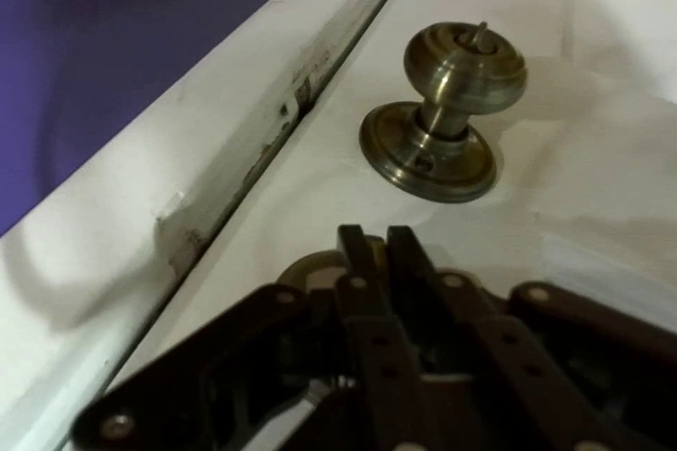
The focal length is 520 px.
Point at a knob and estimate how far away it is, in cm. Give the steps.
Location: (427, 150)
Endpoints: (413, 193), (471, 24)
Size in the image = sqrt((471 - 413)^2 + (193 - 24)^2) = 179 px
Physical size: about 7.6 cm
Distance from the camera = focal length * physical size / size in the image = 520 * 7.6 / 179 = 22.1 cm
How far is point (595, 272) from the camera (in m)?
0.233
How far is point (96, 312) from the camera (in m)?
0.152
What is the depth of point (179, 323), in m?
0.171
